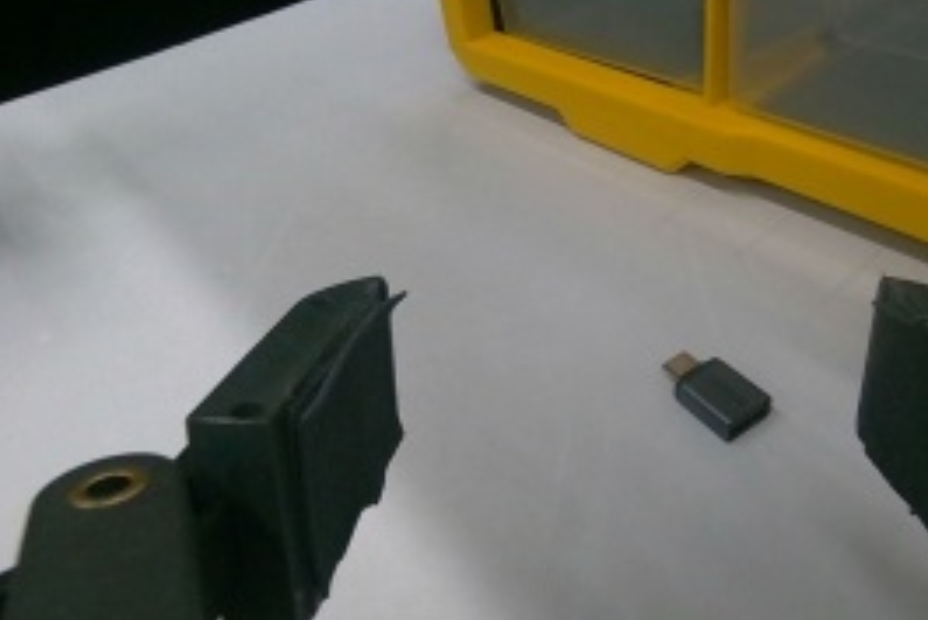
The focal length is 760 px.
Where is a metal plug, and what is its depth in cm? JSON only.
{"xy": [719, 397], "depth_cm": 17.7}
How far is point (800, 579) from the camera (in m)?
0.147
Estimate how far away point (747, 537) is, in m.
0.155
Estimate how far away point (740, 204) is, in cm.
24.6
